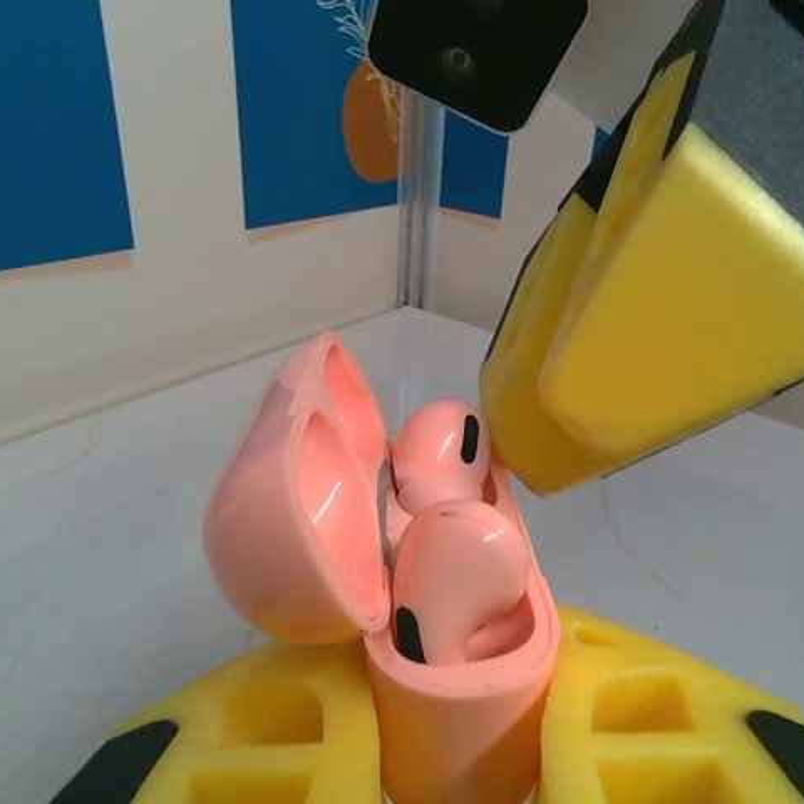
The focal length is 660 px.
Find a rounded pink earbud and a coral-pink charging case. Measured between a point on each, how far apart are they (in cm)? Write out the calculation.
Rounded pink earbud: at (463, 560), depth ≈ 6.8 cm
Coral-pink charging case: at (292, 518), depth ≈ 6.0 cm
Gap in the image plane ≈ 1.7 cm
Depth gap = 6.8 - 6.0 = 0.8 cm
Total distance = sqrt(gap in the image plane^2 + depth gap^2) = sqrt(1.7^2 + 0.8^2) = 1.9 cm
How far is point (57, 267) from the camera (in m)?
0.552
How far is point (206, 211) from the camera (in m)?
0.653
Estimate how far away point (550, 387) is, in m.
0.087
